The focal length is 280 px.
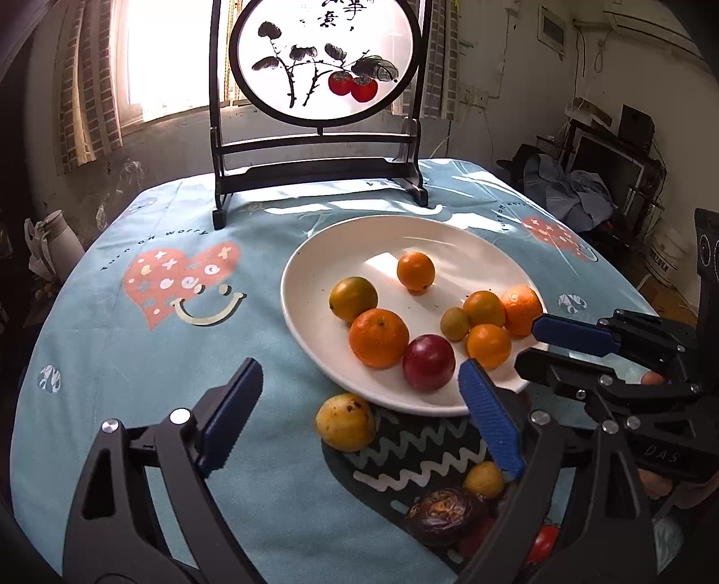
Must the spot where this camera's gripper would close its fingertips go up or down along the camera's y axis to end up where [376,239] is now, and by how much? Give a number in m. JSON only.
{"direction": "up", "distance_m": 0.090}

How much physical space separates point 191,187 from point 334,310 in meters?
0.48

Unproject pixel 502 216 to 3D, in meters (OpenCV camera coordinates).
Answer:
(0.255, -0.123, 0.438)

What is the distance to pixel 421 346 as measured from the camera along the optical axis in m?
0.18

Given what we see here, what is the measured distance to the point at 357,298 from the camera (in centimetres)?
22.2

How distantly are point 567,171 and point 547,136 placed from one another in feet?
0.75

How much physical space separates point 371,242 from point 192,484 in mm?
306

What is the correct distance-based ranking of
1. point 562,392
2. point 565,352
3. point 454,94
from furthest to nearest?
1. point 454,94
2. point 565,352
3. point 562,392

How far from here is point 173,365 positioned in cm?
18.8

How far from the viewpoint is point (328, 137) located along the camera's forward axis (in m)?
0.41

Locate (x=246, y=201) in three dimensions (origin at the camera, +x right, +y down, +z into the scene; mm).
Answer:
(-196, -145, 434)

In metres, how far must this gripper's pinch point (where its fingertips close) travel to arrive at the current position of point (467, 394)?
0.05

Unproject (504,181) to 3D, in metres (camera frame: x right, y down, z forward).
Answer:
(0.700, -0.500, 1.135)

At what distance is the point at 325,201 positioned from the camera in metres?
0.42

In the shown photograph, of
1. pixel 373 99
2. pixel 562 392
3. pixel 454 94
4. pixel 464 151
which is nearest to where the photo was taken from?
pixel 562 392

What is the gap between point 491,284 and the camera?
0.29 m

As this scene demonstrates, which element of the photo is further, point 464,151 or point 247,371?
point 464,151

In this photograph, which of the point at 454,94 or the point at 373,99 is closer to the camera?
the point at 373,99

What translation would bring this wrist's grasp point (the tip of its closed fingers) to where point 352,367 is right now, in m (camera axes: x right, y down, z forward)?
(-0.005, 0.027, 0.070)

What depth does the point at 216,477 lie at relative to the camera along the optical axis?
0.432ft

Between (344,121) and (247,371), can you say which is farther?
(344,121)

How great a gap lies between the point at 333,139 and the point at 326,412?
41.3 centimetres

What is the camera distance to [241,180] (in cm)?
40.4

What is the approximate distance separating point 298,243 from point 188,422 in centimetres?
28.9

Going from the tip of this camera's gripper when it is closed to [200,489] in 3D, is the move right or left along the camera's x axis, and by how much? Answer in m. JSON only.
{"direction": "left", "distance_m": 0.036}

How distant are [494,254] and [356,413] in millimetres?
251

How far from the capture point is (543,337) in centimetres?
14.0
